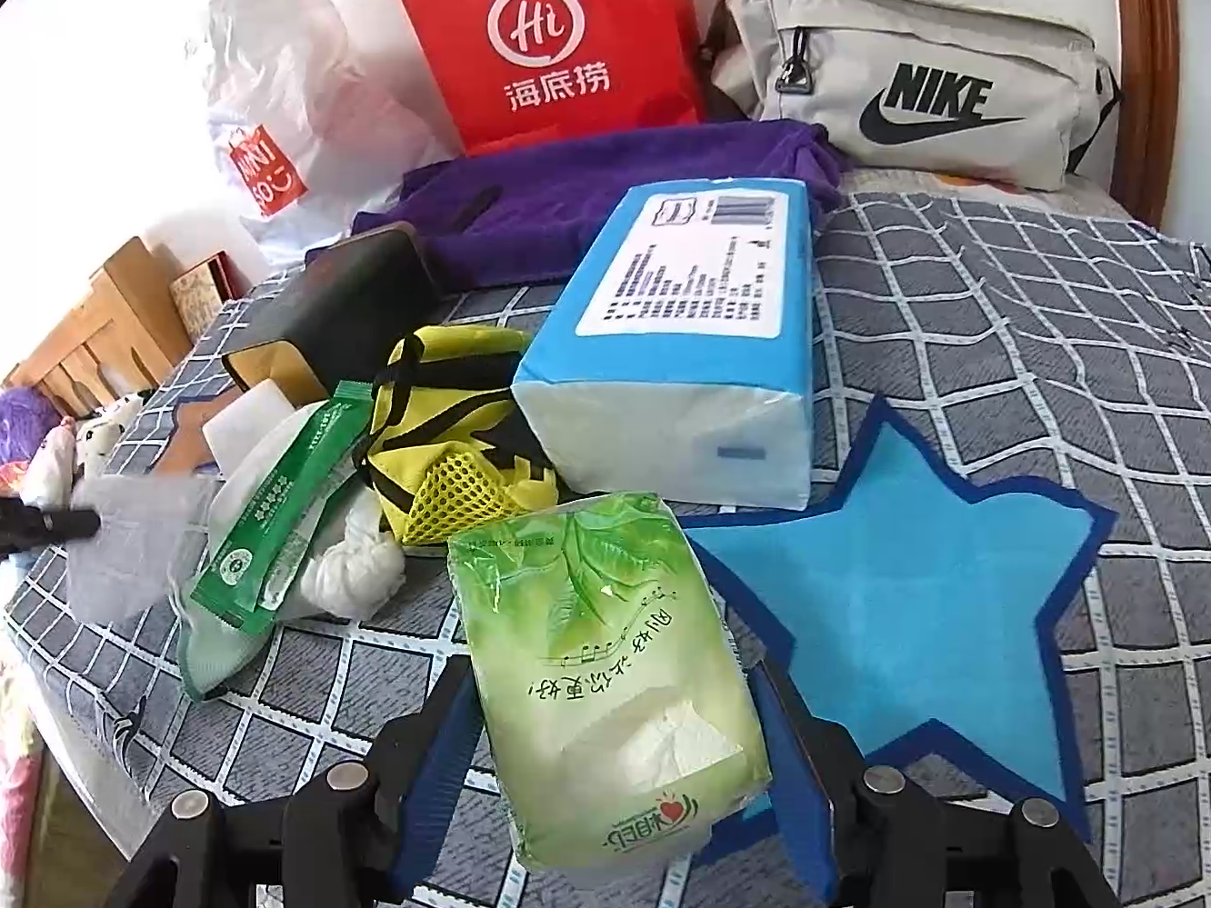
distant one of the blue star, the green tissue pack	the blue star
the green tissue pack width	5.0 cm
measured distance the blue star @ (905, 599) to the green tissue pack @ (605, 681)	10.0 cm
